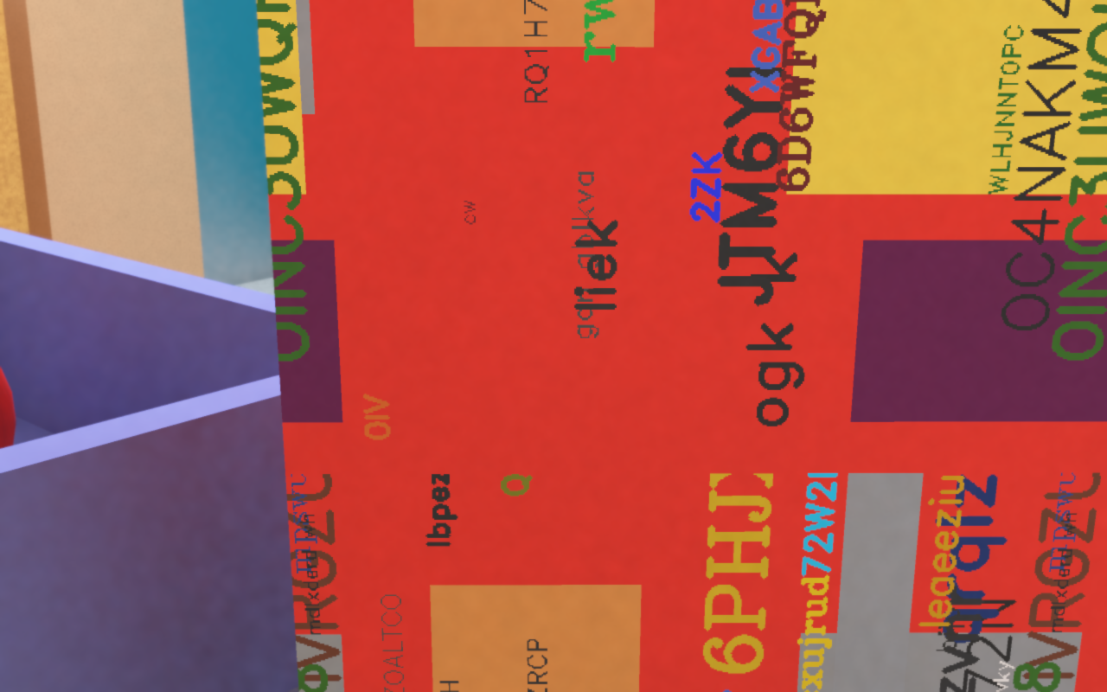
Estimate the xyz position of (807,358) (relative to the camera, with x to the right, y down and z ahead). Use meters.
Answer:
(0.043, 0.002, 0.203)

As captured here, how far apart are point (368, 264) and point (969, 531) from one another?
114mm

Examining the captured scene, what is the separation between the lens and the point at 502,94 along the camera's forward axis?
0.19m

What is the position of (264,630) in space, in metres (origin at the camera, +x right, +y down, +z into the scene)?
(-0.068, 0.067, 0.285)

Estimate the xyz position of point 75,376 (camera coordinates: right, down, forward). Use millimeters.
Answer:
(-175, 11, 442)

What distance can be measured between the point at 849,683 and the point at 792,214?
0.09m

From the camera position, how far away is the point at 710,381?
20.4 cm

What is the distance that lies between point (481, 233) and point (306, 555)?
0.07 m

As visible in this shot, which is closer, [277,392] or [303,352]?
[303,352]

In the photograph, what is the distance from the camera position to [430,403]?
20.5cm

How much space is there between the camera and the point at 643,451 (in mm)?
207

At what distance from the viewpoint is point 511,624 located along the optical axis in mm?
216

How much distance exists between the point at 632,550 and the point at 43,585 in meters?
0.12

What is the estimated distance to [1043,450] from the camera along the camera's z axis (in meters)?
0.21

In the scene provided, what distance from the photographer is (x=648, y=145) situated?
19.4 cm

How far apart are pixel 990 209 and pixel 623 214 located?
0.197 ft

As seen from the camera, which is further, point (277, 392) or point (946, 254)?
point (277, 392)

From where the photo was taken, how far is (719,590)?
8.45 inches

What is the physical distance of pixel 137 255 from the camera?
3134 mm

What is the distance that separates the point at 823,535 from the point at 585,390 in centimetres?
5.0
